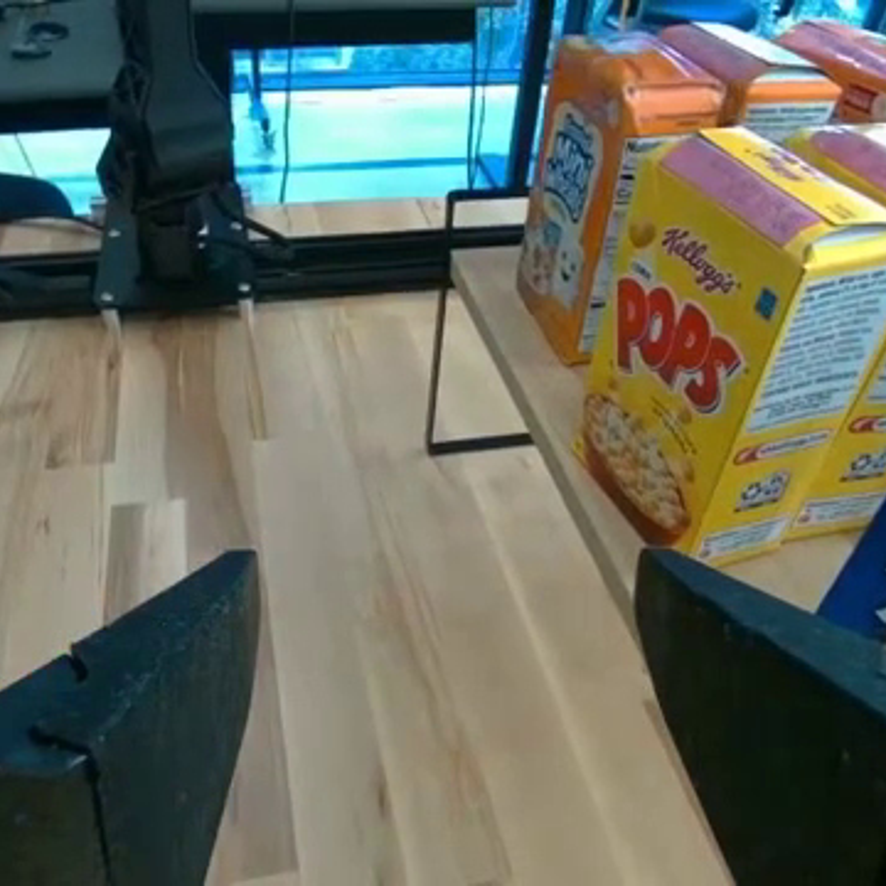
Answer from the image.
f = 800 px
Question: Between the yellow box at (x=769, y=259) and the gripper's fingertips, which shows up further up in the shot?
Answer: the yellow box at (x=769, y=259)

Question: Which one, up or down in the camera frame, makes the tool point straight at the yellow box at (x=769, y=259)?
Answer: up

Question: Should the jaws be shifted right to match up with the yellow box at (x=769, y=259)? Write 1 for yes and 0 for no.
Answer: 1

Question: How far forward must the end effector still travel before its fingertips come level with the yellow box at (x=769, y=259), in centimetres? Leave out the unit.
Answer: 11.0

